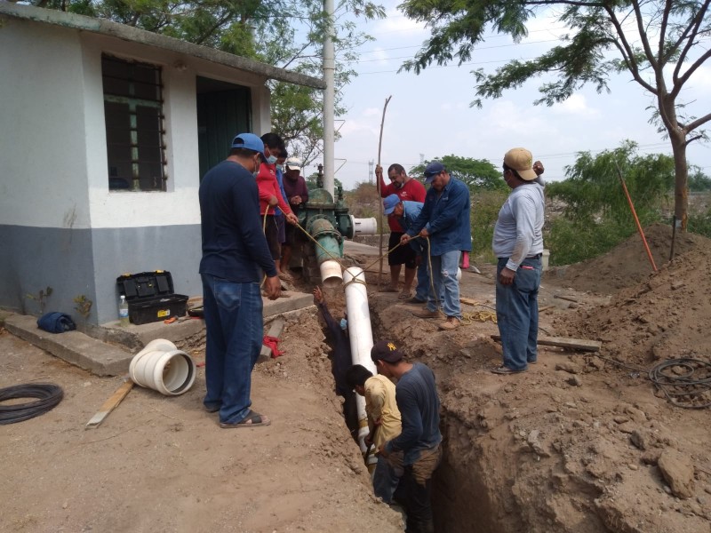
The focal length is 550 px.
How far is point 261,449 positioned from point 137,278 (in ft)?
9.42

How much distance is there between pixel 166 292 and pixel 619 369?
14.9ft

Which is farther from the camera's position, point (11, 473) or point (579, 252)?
point (579, 252)

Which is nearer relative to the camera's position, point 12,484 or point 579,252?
point 12,484

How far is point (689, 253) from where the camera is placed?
7.13 meters

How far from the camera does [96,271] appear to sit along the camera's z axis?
5.55m

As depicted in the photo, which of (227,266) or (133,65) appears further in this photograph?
(133,65)

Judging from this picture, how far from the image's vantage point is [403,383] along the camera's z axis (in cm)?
451

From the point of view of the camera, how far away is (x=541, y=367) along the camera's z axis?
5094 mm

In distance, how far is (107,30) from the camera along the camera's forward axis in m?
5.04

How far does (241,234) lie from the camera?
388cm

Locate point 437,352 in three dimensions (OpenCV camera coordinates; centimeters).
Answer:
(87, 91, 589)

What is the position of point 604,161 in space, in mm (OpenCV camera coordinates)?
(6176, -2609, 13727)

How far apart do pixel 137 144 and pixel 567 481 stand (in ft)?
17.8

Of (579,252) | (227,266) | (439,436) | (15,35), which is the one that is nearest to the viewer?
(227,266)

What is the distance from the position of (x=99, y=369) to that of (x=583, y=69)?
11440 millimetres

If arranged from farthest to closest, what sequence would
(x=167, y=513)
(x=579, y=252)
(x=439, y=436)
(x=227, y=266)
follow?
(x=579, y=252) → (x=439, y=436) → (x=227, y=266) → (x=167, y=513)

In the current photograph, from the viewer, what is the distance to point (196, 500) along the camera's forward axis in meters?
3.19

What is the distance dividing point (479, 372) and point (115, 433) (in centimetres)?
318

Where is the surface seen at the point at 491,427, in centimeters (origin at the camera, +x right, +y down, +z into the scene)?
(112, 133, 456)

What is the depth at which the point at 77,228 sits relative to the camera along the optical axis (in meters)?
5.58

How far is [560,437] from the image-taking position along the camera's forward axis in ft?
12.8

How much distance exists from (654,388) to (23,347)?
600 cm
